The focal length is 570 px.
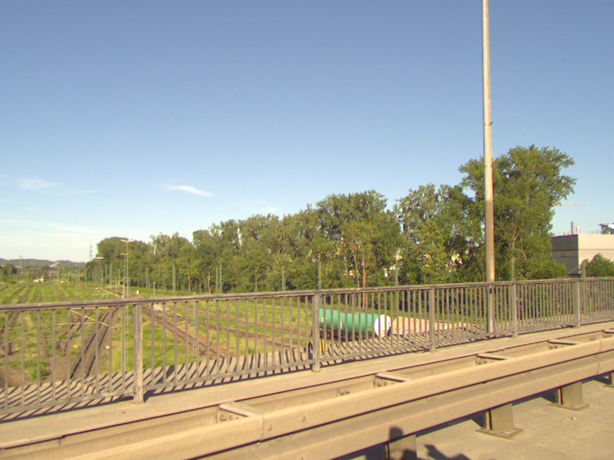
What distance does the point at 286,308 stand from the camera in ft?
22.2

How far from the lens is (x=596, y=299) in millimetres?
12776

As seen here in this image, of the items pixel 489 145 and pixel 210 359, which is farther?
pixel 210 359

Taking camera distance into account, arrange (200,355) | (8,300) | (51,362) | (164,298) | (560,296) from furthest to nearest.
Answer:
1. (200,355)
2. (51,362)
3. (560,296)
4. (164,298)
5. (8,300)

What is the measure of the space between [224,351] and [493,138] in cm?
6217

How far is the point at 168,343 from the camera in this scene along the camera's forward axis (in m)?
72.5

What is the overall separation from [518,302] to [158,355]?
185 ft

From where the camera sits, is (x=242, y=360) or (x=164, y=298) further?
(x=242, y=360)

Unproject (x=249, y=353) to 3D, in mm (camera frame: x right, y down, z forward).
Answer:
(-6953, 14162, 67056)

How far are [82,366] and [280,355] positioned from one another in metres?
21.9

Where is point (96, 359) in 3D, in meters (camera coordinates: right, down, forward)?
(-23.91, 14.15, 62.36)

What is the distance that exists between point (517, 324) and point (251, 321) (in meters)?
7.77

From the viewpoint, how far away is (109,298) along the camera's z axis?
5.11 meters

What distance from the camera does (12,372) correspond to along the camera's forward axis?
2100 inches

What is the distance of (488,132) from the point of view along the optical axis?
35.7 ft

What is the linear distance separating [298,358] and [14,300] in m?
59.9

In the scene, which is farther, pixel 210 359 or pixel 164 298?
pixel 210 359

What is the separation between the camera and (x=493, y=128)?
1088cm

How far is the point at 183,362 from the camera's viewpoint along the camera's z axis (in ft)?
187

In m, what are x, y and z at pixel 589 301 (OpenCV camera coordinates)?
(5.80, 1.44, 12.54)

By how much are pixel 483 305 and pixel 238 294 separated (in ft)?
16.8

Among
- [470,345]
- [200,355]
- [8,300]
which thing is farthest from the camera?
[200,355]

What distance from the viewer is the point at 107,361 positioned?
196 ft
